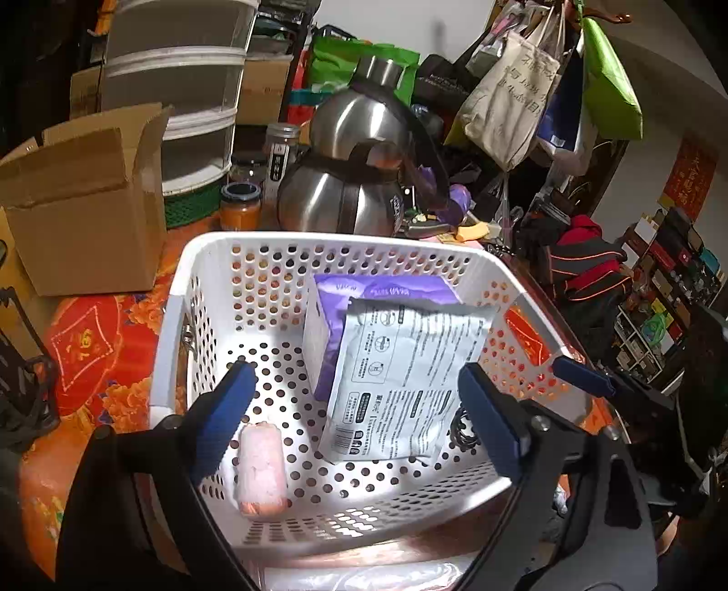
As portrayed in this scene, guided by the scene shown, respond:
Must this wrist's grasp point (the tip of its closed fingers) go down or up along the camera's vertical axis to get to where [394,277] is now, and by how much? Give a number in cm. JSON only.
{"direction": "up", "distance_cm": 4.3}

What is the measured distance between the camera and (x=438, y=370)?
0.643 ft

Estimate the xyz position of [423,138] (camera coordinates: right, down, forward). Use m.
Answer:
(0.076, -0.169, 0.278)

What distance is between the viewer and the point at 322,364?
19.4 cm

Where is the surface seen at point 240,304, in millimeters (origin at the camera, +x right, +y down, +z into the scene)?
(-106, 15, 241)

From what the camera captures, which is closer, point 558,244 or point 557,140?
point 557,140

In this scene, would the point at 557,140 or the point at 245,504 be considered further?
the point at 557,140

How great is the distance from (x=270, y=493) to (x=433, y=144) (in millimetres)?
361

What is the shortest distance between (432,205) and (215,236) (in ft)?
0.727

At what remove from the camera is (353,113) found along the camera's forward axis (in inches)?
9.86

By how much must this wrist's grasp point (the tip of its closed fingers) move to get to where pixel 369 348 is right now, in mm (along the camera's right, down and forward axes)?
(9, 4, 47)

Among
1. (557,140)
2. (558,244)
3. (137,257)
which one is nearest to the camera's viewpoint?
(137,257)

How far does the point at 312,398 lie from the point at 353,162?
23.5 centimetres

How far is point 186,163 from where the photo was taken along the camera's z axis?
0.323 meters

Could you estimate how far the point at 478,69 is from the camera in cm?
58.1

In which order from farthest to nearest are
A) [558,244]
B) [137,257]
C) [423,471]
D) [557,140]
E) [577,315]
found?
[558,244] > [577,315] > [557,140] > [137,257] > [423,471]

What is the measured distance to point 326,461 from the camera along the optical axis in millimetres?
195

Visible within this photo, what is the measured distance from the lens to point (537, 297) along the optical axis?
0.509 m

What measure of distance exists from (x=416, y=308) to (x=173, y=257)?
12.73 inches

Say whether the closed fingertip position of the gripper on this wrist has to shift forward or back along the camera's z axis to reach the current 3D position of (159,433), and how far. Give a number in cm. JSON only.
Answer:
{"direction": "back", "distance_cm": 7.1}

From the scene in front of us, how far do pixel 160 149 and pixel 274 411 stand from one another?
347mm

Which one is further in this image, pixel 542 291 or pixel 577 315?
pixel 577 315

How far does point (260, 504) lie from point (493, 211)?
2.287 ft

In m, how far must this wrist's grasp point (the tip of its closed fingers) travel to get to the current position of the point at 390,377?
0.064

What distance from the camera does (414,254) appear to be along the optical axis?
26.2cm

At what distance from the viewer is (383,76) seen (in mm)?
237

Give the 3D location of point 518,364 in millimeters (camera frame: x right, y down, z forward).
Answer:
(163, 77, 241)
